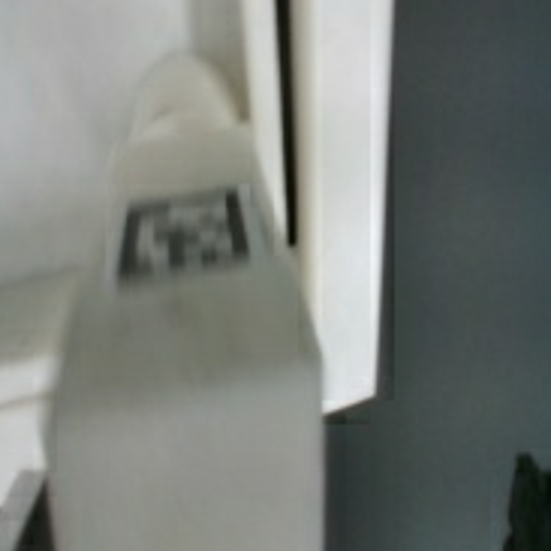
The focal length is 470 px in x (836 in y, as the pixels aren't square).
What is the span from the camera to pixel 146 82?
138 mm

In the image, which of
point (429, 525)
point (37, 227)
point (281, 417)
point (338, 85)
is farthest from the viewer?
point (429, 525)

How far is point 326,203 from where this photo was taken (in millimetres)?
132

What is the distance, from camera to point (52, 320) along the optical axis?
143mm

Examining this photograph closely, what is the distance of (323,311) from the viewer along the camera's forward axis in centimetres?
14.3

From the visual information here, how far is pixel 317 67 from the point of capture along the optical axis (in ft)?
0.391

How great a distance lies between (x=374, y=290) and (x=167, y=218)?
77 mm

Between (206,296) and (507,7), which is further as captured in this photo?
(507,7)

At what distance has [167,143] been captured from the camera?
3.85 inches

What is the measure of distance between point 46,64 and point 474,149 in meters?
0.139

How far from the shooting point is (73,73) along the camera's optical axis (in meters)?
0.135

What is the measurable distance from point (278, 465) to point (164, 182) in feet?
0.152

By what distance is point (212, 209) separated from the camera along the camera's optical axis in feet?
0.289

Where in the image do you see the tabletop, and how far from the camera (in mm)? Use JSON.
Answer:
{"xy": [58, 100], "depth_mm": 137}

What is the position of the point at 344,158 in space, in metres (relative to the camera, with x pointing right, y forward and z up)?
(0.019, 0.128, 0.018)

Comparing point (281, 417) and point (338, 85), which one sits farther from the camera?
point (338, 85)

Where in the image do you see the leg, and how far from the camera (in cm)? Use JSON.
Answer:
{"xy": [194, 341], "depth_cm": 6.5}

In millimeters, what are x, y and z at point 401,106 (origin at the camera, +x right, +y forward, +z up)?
(42, 158, 32)
